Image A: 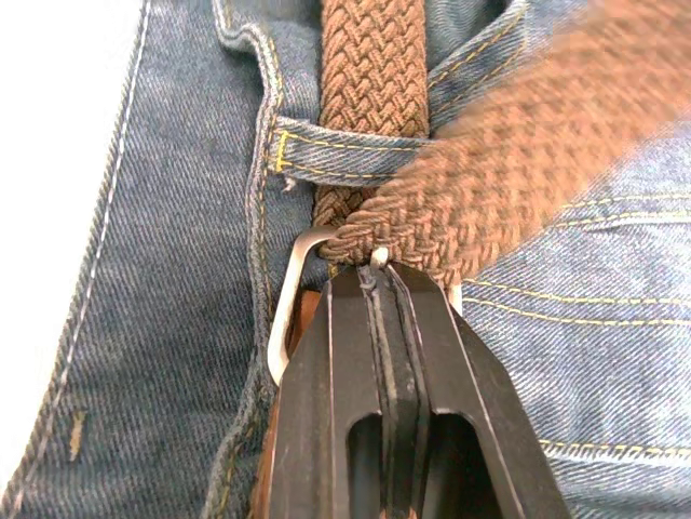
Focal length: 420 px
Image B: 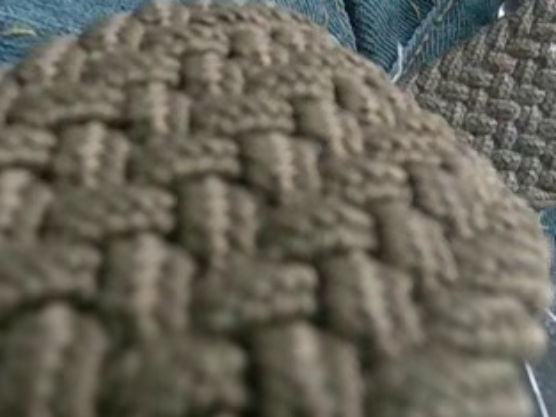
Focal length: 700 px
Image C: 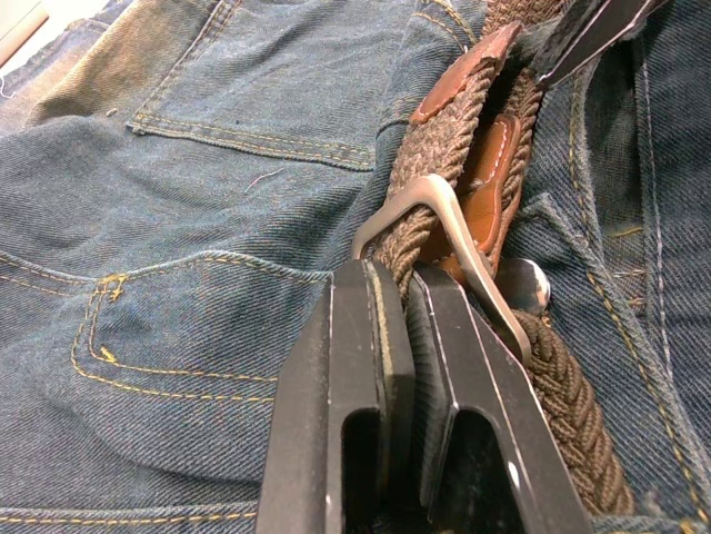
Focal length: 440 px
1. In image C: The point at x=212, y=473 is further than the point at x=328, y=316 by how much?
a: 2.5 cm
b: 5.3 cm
a
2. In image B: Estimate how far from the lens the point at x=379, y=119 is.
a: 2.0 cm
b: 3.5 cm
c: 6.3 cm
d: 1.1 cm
c
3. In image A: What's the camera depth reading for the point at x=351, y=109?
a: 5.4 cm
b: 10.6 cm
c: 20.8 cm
b
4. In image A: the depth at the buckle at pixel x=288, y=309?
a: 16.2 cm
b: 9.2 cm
b
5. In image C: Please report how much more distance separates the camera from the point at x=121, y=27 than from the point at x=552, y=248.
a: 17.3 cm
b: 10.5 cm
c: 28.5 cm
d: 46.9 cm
a
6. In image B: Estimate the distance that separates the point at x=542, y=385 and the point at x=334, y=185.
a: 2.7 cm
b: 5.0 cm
a
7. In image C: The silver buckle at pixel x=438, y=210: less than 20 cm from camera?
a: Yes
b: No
a
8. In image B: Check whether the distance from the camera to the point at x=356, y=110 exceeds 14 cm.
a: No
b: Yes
a
